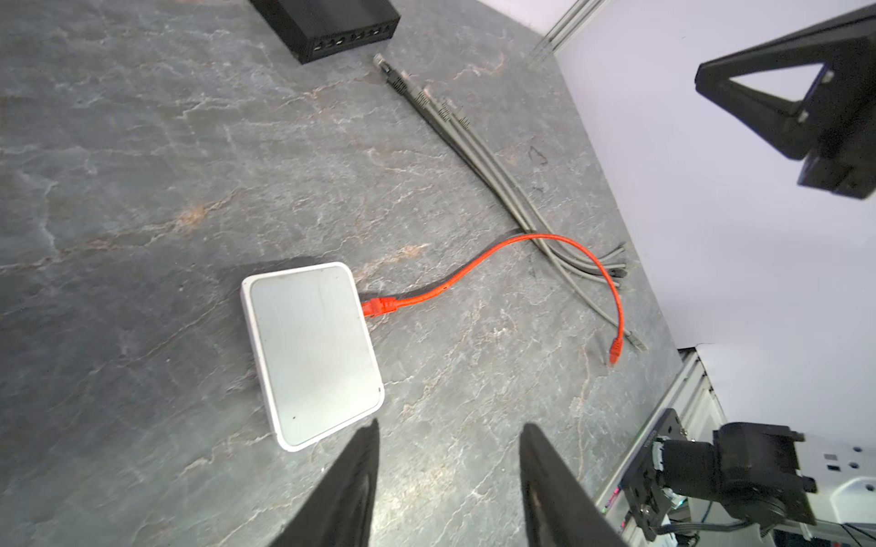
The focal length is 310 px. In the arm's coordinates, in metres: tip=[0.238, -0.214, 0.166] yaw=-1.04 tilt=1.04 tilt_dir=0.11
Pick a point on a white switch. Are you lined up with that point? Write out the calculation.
White switch: at (312, 356)
Where the gripper would land if lowered vertically: (319, 437)
Offset right in the picture ~ -0.011 m
Offset up in the picture ~ 0.045 m
Picture right, in the arm's axes = (cos(yaw), sin(yaw)) = (cos(-1.04), sin(-1.04)) = (0.506, -0.862)
Picture up, in the arm's axes = (-sin(yaw), cos(yaw)) = (0.862, 0.506)
Move = offset right * picture right + offset up * picture up = -0.011 * (0.506, -0.862) + 0.045 * (0.862, 0.506) = (0.033, 0.032) m
New position = tip + move = (0.238, -0.214) + (0.033, 0.032) = (0.271, -0.182) m
Length of the move = sqrt(0.033**2 + 0.032**2) = 0.046 m
Lined up (within 0.02 m)? 0.046 >= 0.02, so no
